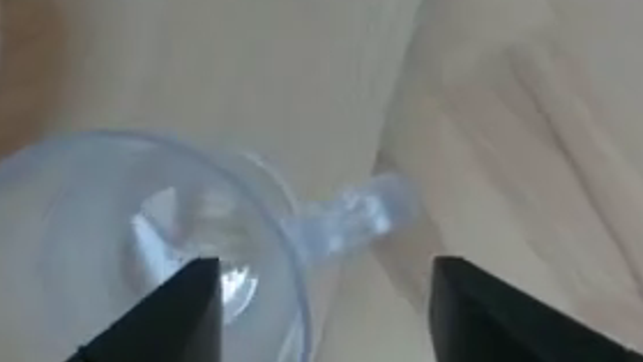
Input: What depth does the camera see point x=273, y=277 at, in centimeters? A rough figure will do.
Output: 22 cm
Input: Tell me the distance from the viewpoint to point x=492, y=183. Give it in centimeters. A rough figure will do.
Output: 26 cm
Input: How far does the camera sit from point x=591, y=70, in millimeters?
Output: 253 mm
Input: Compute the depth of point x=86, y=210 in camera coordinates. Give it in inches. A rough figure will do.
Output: 8 in
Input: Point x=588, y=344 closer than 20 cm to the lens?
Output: Yes
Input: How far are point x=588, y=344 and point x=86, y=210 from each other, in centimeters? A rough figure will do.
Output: 17 cm
